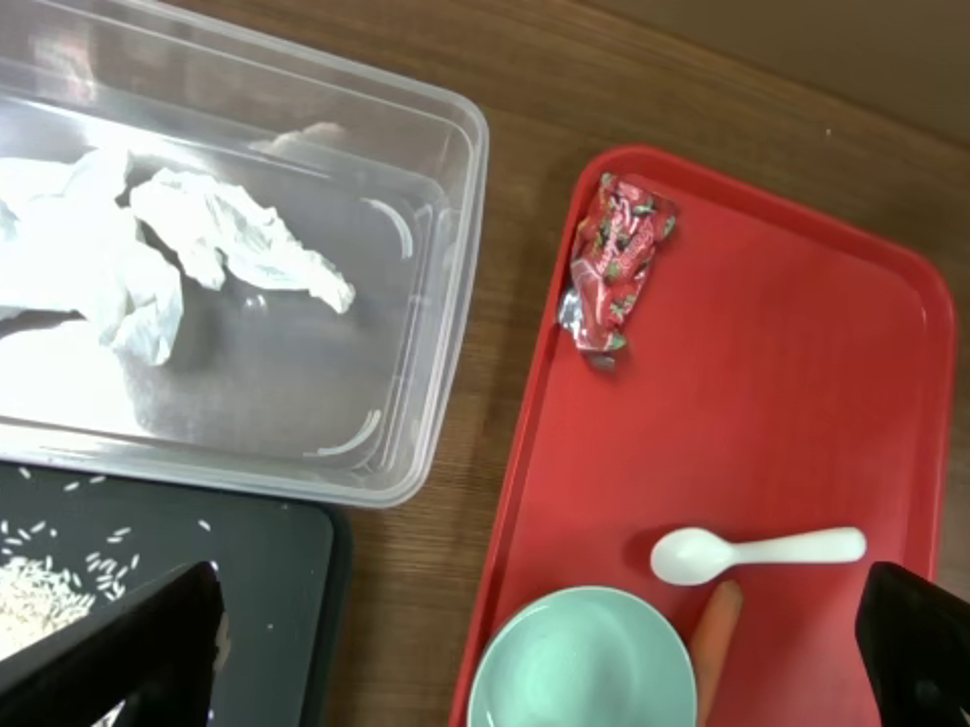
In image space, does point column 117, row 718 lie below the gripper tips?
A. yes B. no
A. yes
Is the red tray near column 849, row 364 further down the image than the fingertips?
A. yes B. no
B. no
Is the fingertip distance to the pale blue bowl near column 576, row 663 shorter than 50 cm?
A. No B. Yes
B. Yes
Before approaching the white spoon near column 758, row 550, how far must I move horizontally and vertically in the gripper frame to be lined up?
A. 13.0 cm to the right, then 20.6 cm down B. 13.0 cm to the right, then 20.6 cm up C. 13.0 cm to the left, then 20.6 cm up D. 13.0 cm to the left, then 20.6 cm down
A. 13.0 cm to the right, then 20.6 cm down
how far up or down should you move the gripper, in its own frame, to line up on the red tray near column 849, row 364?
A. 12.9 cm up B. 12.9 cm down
B. 12.9 cm down
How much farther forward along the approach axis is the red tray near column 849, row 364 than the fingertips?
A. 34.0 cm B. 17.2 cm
A. 34.0 cm
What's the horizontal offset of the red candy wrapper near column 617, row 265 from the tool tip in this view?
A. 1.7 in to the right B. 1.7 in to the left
A. 1.7 in to the right
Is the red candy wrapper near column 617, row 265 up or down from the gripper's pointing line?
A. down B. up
A. down
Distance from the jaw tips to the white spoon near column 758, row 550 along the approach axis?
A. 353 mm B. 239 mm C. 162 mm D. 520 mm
B. 239 mm
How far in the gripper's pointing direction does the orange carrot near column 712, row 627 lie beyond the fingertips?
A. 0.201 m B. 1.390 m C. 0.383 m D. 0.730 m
A. 0.201 m
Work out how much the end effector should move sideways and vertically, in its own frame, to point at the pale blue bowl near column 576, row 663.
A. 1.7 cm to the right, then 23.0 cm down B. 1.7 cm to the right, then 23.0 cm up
A. 1.7 cm to the right, then 23.0 cm down
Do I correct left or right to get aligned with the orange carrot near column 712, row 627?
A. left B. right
B. right
